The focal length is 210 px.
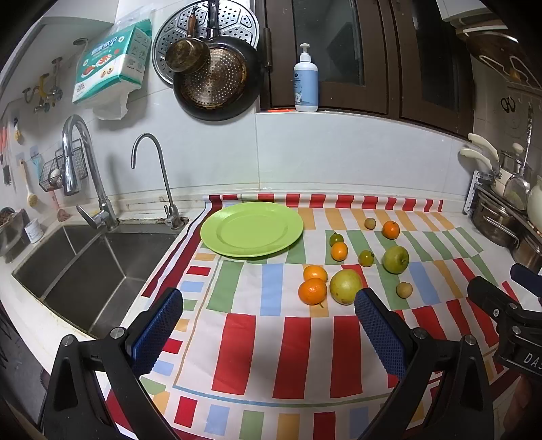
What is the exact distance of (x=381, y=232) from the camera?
0.426 meters

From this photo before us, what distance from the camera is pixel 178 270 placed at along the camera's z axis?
0.353 metres

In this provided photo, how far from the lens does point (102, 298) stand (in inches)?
19.54

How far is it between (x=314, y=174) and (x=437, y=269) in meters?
0.379

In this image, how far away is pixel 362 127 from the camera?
0.439m

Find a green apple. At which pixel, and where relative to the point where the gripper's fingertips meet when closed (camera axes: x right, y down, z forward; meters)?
(395, 259), offset (0.214, 0.014, 0.170)

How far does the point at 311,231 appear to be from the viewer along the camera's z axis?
44.8cm

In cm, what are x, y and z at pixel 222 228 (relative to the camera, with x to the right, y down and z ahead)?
(-10.5, -0.3, 46.1)

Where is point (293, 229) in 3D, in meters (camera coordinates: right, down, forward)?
(0.051, -0.001, 0.431)

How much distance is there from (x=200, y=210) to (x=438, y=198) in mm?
741

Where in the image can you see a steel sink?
[85, 267]

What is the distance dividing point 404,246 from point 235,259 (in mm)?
357

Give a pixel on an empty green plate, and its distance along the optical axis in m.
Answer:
(251, 228), 0.459 m

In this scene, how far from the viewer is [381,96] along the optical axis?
0.437 m

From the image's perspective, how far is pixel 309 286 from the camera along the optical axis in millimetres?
273

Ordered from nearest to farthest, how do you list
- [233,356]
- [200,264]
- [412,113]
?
[233,356]
[200,264]
[412,113]

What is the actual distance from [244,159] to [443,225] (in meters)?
0.590

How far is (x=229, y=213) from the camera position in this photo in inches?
19.86

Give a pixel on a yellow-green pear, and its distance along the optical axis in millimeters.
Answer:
[346, 286], 261 millimeters

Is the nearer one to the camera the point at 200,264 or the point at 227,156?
the point at 200,264

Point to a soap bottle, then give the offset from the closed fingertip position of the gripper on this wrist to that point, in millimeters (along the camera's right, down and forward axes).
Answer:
(306,81), offset (90, -389, 268)

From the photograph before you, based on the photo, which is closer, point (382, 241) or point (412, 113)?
point (382, 241)
